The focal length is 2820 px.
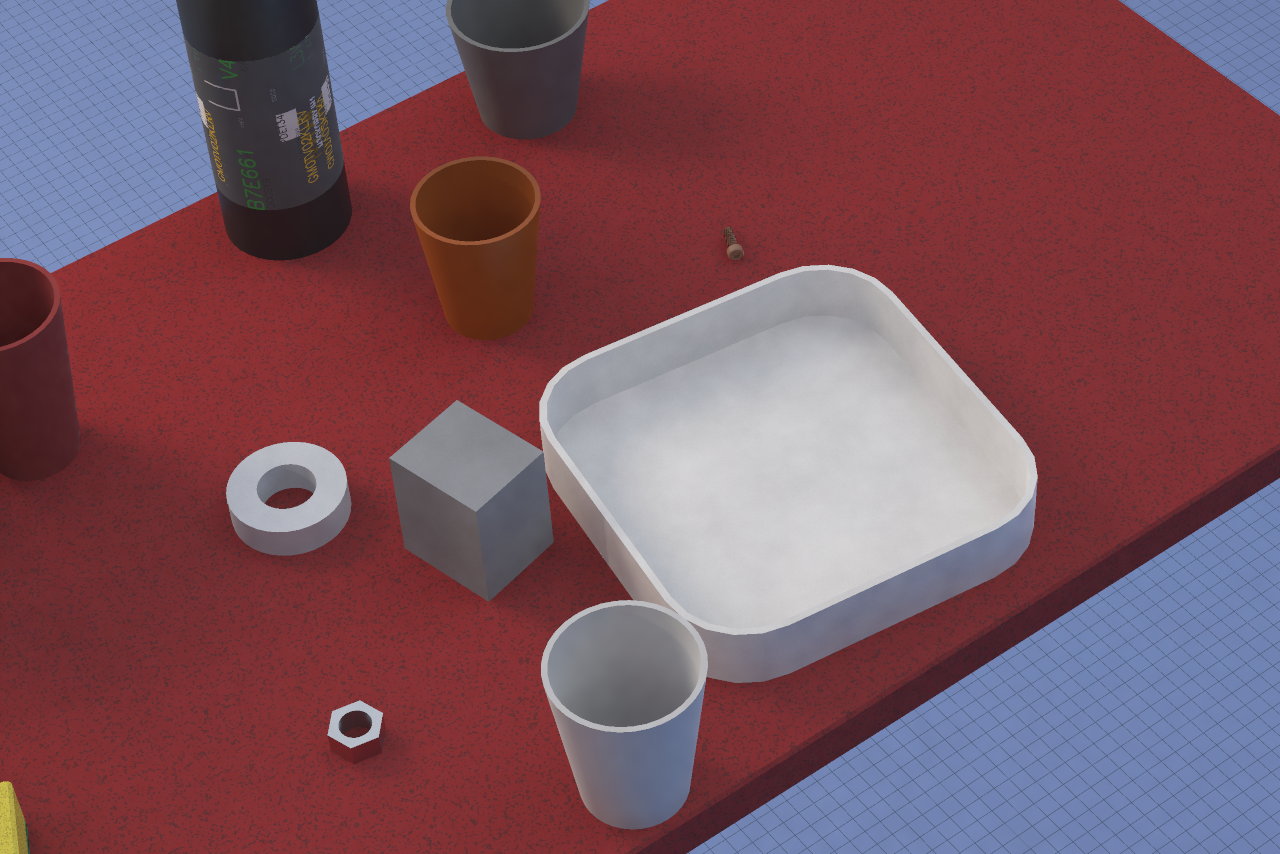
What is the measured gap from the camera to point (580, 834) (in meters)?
1.36

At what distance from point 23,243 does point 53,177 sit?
107 millimetres

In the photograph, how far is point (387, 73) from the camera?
321.2 centimetres

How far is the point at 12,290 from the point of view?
1.51 metres

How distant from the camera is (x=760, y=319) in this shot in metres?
1.58

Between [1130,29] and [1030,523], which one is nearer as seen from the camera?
[1030,523]

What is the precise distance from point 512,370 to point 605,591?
0.562 ft

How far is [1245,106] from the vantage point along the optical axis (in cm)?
169.8

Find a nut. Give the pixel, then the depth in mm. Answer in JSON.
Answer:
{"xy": [354, 720], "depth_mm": 1409}

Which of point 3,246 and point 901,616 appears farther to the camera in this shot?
point 3,246

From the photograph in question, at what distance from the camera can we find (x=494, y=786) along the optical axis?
138.4cm

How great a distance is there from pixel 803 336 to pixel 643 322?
9.2 cm

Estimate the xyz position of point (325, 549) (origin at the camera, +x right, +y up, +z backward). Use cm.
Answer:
(-16.7, -6.5, -149.5)

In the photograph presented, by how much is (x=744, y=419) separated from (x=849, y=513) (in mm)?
89

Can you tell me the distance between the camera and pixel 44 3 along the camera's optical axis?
3332 mm

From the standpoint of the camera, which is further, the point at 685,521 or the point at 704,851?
the point at 704,851

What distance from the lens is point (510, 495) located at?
1432 millimetres

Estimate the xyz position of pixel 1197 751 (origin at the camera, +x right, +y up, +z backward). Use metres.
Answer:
(0.497, -0.289, -2.511)
